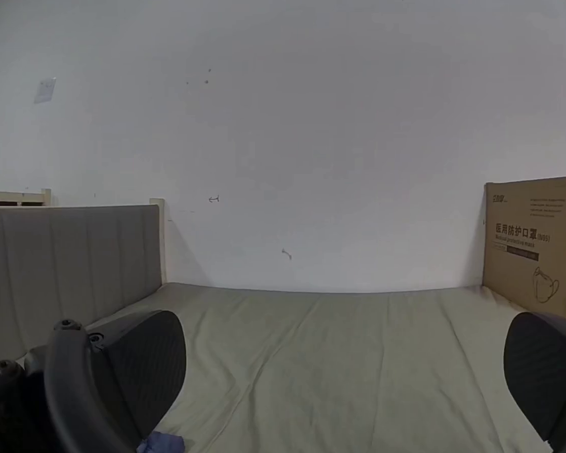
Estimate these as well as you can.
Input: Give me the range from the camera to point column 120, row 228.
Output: It's roughly 0.974 m from the lens.
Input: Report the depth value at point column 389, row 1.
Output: I'd estimate 1.060 m.
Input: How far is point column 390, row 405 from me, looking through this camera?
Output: Depth: 0.485 m.
